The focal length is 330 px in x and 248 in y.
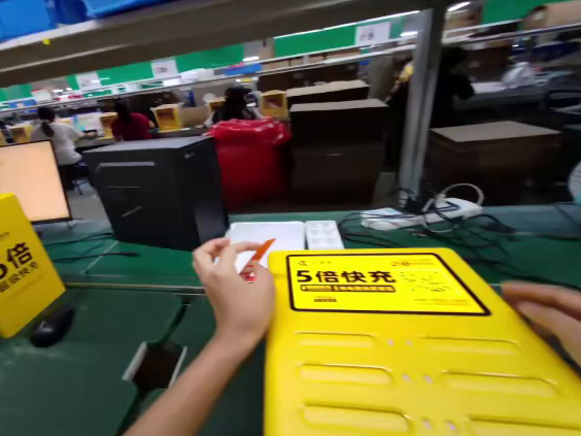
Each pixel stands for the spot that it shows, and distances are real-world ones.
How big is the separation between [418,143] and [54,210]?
3.348 feet

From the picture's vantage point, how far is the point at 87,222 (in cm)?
105.4

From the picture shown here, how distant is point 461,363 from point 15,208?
0.70m

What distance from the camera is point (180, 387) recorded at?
27.4 centimetres

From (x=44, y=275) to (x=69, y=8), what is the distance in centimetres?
70.8

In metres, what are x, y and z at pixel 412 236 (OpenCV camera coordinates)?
(0.270, 0.054, 0.905)

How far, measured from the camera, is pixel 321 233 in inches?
34.76

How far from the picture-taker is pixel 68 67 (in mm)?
910

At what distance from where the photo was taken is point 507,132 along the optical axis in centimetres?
248.7

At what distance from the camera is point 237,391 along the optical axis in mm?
333

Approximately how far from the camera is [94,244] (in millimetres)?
860

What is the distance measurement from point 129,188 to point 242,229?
0.37 m

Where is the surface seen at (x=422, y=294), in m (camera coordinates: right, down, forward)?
(0.130, 0.105, 0.411)

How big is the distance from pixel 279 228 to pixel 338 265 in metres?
0.51

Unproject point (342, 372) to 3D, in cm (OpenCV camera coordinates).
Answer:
(3.8, 17.0, 30.8)

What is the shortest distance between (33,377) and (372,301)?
526mm

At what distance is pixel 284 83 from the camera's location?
388.4cm

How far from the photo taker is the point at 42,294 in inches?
23.33
